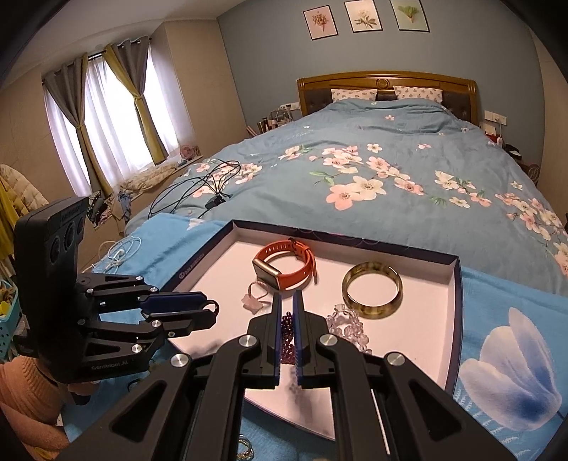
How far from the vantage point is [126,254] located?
1.246 feet

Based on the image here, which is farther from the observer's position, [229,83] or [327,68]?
[229,83]

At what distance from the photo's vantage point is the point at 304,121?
142.8cm

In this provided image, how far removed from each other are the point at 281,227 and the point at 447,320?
0.220 m

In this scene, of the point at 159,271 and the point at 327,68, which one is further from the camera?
the point at 327,68

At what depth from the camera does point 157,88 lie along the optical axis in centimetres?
178.1

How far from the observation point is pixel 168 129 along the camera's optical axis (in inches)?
84.39

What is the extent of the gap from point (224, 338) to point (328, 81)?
7.624ft

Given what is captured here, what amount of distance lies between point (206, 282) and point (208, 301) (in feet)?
0.297

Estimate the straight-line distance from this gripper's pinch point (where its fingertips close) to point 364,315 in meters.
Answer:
0.095

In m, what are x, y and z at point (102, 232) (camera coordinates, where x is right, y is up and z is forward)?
(-1.686, 0.120, 1.481)

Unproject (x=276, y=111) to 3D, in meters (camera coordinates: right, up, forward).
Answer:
(-0.100, 1.602, 2.246)

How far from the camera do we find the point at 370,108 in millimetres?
1387

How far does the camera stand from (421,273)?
7.75 inches

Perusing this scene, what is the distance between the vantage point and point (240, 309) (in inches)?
8.81

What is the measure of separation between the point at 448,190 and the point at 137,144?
275.9 cm

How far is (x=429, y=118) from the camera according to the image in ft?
3.553

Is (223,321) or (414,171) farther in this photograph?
(414,171)

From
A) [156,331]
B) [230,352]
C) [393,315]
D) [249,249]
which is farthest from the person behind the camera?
[249,249]

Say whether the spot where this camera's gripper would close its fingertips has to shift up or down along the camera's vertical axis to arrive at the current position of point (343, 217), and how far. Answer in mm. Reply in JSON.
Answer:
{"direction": "up", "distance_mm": 94}

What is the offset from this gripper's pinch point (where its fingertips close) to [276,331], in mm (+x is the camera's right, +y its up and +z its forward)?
(-5, 0, -42)

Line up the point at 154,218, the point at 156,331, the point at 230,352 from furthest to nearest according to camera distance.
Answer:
the point at 154,218
the point at 156,331
the point at 230,352

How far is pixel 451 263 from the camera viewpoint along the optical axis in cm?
17.5

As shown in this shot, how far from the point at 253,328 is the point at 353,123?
1252 millimetres

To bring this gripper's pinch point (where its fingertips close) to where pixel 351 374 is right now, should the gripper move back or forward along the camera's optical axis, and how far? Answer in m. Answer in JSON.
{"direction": "back", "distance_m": 0.069}

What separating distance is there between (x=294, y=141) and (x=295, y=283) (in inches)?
35.26

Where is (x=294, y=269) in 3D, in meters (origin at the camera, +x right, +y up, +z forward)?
(0.011, -0.028, 0.253)
